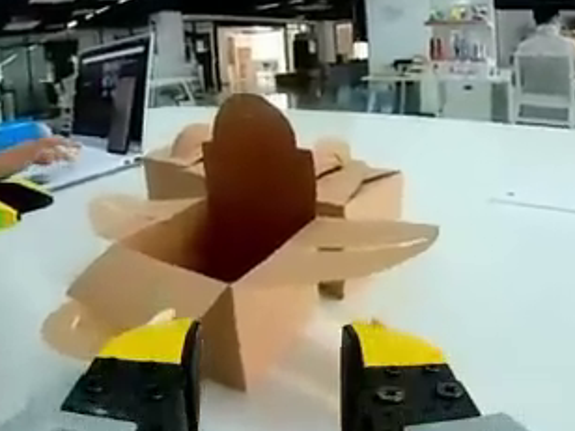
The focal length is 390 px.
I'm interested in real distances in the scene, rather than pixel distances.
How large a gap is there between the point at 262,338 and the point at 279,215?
88mm

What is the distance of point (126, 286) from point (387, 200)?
219 mm

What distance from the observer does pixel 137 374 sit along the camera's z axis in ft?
0.275

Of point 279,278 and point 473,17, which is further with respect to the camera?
point 473,17

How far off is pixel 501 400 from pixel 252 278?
165mm

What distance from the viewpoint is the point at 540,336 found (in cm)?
23.2

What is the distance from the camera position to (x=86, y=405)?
68 mm

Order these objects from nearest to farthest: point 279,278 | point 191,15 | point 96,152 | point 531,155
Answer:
point 279,278, point 531,155, point 96,152, point 191,15

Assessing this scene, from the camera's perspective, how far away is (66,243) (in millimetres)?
414

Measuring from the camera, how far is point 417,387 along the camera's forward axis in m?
0.079

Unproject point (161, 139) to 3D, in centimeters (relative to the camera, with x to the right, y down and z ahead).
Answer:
(-32.3, -19.0, 95.8)

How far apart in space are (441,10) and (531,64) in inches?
66.41

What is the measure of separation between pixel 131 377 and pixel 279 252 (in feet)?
0.461

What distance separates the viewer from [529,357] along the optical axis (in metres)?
0.217

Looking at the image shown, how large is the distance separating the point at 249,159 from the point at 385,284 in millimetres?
158

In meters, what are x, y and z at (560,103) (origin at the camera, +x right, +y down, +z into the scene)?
(1.832, -0.642, 2.080)

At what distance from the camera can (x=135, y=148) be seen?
0.727 metres

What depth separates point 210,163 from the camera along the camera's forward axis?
0.287 m

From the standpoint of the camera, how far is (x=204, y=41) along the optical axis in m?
4.817

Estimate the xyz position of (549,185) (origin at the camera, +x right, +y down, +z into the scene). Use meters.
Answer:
(0.386, -0.025, 0.488)

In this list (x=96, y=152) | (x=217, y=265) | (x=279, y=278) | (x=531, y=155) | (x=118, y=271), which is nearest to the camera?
(x=279, y=278)

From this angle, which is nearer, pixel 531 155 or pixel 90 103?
pixel 531 155

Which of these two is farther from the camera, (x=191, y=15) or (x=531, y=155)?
(x=191, y=15)
